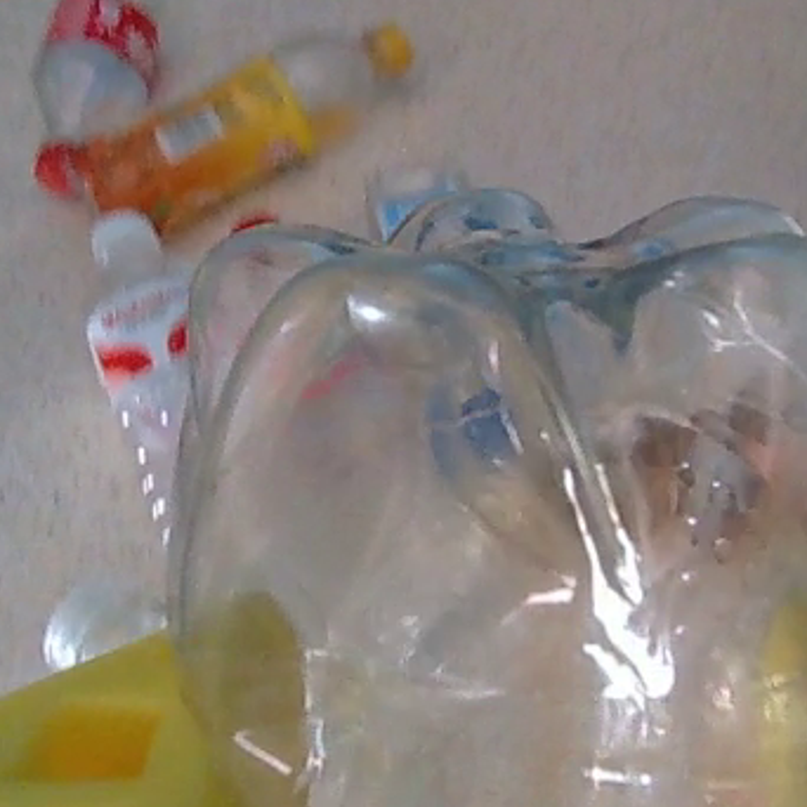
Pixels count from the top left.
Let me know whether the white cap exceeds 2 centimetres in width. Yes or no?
yes
